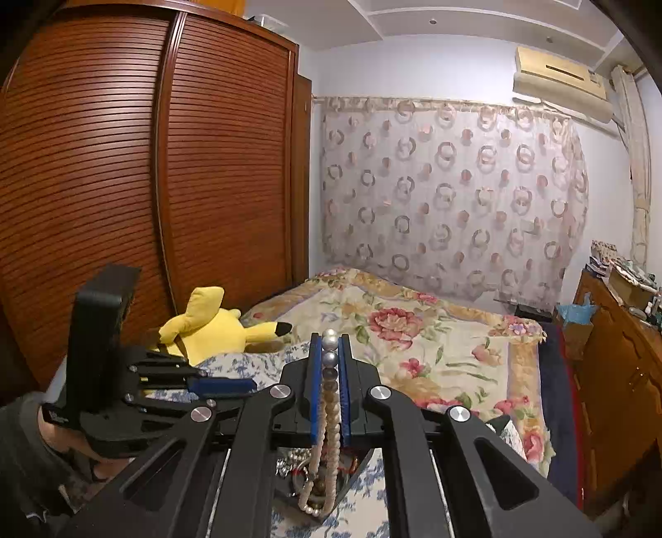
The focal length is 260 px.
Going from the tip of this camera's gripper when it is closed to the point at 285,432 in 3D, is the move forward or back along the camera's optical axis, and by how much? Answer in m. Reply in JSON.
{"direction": "back", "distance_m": 0.064}

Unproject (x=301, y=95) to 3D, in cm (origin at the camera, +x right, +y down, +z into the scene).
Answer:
(-23.2, -155.5, 174.1)

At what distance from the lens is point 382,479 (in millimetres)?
259

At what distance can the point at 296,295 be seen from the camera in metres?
1.294

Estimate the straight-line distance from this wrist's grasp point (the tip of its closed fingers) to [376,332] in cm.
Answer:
97.7

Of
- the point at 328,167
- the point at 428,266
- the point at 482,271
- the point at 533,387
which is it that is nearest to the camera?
the point at 533,387

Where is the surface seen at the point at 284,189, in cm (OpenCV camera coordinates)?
(-23.8, -47.4, 127.3)

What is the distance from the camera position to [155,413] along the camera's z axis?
121 mm

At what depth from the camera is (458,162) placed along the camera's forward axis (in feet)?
5.229

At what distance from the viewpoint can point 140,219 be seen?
69.6cm

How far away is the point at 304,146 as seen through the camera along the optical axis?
1941 mm

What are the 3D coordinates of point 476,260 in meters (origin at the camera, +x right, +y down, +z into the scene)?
(1.152, -0.144, 1.761)

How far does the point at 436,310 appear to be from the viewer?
4.028ft

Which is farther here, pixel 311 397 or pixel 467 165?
pixel 467 165

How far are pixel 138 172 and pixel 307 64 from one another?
2006 millimetres

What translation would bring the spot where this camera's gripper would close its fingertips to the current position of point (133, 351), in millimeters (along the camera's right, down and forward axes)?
(-176, 28, 41)

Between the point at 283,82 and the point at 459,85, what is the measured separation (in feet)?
4.516

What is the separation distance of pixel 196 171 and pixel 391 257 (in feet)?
5.553

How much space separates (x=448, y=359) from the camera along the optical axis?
0.894m

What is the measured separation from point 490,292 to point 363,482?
1.971m

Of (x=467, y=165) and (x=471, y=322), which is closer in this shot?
(x=471, y=322)

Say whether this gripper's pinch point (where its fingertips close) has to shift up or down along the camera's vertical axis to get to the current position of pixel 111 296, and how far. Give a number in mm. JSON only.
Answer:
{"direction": "up", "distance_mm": 28}

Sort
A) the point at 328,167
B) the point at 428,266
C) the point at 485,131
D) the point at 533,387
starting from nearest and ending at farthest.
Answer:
the point at 533,387 < the point at 485,131 < the point at 428,266 < the point at 328,167

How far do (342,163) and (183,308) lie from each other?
1773 millimetres

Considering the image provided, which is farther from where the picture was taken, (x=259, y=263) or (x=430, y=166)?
(x=430, y=166)

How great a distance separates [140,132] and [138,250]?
42.6cm

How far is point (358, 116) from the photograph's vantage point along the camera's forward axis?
185.0cm
